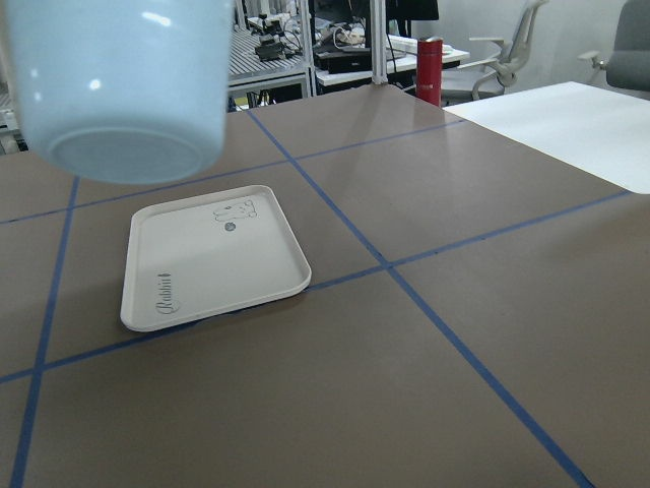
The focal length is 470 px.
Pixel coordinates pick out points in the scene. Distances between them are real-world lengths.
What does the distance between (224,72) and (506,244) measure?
1.563 ft

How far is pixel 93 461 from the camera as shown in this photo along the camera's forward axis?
38.5 centimetres

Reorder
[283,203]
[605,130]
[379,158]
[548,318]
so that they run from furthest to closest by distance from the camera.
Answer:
[605,130] → [379,158] → [283,203] → [548,318]

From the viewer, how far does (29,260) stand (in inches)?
26.41

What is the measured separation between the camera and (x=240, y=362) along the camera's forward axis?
46.5 centimetres

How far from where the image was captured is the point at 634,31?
2280 mm

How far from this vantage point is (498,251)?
58.7 centimetres

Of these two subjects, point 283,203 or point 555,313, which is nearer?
point 555,313

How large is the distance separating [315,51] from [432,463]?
1.936 meters

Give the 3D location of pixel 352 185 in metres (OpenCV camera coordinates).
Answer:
(0.045, -0.095, 0.786)

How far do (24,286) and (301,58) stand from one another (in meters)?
1.610

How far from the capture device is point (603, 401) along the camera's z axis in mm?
389

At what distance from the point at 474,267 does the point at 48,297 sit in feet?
1.734

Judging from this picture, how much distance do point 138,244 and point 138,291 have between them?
122 millimetres

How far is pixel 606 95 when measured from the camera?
1401mm

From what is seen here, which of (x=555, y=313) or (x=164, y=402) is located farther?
(x=555, y=313)

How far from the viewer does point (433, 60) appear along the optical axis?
118.3cm

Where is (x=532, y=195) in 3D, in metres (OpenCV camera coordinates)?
(0.308, -0.070, 0.702)

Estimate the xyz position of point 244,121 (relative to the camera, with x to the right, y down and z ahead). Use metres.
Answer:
(-0.201, -0.296, 1.149)

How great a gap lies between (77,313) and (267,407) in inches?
11.24

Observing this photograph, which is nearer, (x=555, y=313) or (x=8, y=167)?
(x=555, y=313)

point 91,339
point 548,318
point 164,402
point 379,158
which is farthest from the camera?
point 379,158

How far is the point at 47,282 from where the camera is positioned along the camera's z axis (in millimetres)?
618
